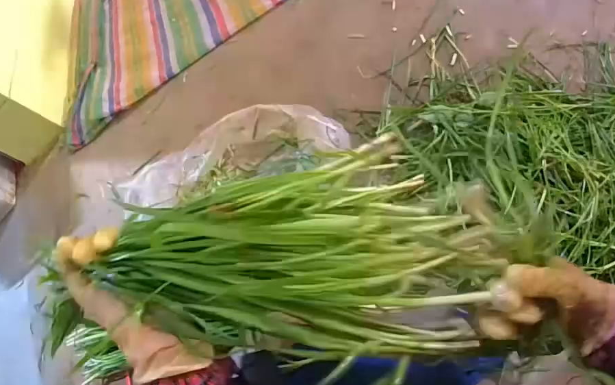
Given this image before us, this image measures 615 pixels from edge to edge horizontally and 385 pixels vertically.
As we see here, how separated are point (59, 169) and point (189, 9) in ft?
2.703

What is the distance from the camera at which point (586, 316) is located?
274 millimetres

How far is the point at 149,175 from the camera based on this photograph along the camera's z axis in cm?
104.2

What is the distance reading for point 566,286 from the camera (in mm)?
265

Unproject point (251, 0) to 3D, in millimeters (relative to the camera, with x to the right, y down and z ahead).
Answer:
(-179, -603, 1227)

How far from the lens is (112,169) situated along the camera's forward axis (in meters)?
1.260

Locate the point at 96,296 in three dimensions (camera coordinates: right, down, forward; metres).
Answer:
(-0.171, 0.084, 0.303)

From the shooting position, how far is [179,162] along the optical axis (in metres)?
1.043

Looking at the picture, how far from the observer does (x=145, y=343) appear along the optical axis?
285 mm

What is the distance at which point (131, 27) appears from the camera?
1.492 meters

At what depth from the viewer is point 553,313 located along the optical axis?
0.280 meters

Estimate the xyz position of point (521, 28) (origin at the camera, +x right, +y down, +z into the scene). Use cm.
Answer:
(52.5, -40.1, 88.1)

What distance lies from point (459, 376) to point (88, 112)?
144.8cm

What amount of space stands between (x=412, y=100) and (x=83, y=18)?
5.381ft

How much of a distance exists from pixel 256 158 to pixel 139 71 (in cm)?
65.0

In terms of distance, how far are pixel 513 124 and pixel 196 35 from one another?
3.297 feet

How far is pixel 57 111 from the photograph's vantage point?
1408 mm

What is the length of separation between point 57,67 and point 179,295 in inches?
65.38
